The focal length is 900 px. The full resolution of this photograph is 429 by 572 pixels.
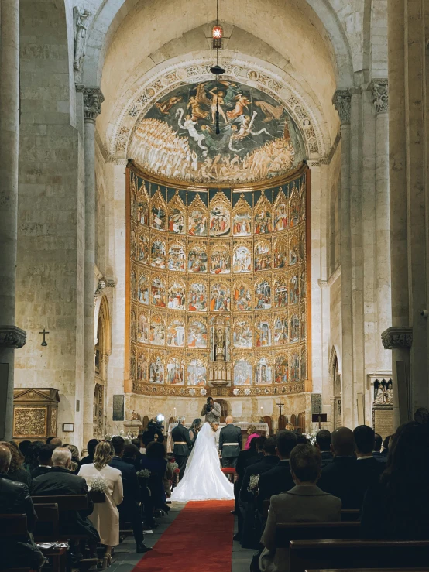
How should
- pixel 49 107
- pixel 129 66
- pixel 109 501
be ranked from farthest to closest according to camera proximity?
pixel 129 66
pixel 49 107
pixel 109 501

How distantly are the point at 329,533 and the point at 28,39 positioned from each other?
67.3ft

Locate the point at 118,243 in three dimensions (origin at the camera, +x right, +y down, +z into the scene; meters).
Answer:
(-3.54, -1.58, 33.28)

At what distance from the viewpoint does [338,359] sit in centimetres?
2962

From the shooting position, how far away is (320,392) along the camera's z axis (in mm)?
32688

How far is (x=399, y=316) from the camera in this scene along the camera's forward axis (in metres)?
15.0

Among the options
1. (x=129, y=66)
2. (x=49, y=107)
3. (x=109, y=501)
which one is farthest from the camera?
(x=129, y=66)

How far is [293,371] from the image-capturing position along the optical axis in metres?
34.3

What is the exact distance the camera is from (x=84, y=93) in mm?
25312

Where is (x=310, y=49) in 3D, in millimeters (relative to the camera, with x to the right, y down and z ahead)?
(3244, -8010, 30516)

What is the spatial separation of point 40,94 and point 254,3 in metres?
10.6

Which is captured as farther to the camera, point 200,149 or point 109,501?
point 200,149

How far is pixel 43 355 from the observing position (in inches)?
901

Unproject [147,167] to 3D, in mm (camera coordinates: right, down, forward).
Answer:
(-2608, -4613, 35031)

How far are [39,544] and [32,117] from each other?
17.2m

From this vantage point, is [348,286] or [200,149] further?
[200,149]

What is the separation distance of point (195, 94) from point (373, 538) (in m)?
31.5

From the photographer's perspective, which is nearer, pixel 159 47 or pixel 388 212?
pixel 388 212

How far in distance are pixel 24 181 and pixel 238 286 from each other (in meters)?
14.6

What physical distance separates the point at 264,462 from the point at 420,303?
503 centimetres

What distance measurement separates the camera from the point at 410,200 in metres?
14.6

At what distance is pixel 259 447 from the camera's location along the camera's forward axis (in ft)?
44.0

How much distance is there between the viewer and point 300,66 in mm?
32281
